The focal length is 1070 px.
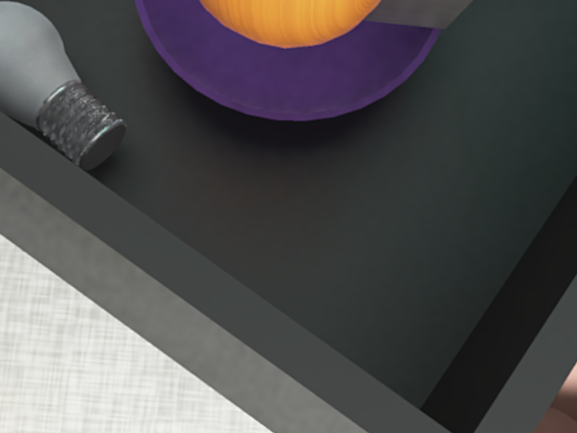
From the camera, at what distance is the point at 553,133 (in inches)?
17.98

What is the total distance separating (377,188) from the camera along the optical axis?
1.465 feet

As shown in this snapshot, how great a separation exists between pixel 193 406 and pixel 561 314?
196mm

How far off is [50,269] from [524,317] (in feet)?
0.671

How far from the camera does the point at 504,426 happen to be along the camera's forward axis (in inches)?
10.08

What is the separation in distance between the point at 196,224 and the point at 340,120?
7.6 cm

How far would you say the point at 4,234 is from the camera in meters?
0.426

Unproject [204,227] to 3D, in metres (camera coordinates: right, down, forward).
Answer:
(-0.035, 0.005, 0.438)

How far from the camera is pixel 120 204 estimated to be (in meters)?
0.267

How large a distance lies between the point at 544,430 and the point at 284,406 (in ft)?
0.487

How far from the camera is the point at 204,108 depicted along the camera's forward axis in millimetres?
452

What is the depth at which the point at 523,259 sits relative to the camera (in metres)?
0.425

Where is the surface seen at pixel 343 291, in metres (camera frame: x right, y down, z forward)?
(0.022, 0.030, 0.434)

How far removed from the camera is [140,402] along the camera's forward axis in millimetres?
421

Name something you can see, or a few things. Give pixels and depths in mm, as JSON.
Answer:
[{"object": "bulb", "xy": [33, 79], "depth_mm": 412}]
